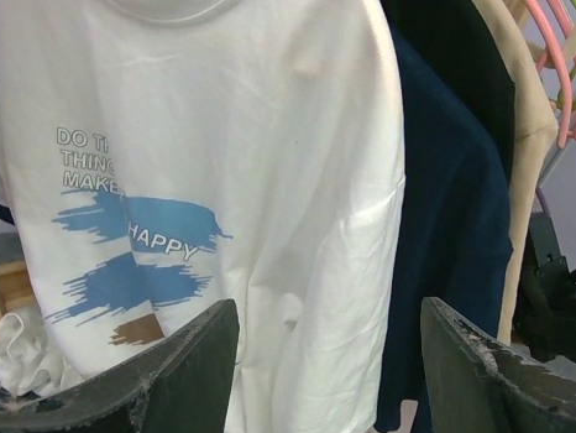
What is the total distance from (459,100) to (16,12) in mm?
294

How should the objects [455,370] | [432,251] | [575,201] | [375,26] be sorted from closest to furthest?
[455,370], [375,26], [432,251], [575,201]

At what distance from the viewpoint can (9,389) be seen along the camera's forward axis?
44.4cm

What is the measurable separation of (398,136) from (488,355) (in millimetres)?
153

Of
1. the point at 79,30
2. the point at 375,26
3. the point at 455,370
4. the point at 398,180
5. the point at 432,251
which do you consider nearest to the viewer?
the point at 455,370

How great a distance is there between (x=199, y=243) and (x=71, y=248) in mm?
148

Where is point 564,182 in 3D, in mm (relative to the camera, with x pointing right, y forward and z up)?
(520, 865, 65)

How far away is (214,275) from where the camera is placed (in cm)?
31.0

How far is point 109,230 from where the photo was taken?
395mm

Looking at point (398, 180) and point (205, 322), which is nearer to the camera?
point (205, 322)

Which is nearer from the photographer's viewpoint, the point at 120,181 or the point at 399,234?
the point at 399,234

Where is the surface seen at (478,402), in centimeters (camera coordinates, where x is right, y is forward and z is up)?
(3.5, 8.4, -3.4)

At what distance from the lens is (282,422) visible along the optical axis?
0.304m

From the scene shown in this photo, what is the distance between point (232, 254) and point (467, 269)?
0.139m

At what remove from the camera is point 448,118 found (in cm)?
25.2

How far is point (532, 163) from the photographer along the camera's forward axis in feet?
0.933

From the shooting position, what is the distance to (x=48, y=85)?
1.185 ft

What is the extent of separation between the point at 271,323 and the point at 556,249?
26.0 cm

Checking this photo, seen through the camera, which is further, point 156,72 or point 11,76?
point 11,76

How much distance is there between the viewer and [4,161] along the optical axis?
0.409m

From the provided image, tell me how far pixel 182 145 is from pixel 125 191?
6.1cm

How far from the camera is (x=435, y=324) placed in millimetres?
119

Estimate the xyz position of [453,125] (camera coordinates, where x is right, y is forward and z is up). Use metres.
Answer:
(0.088, 0.252, 0.048)
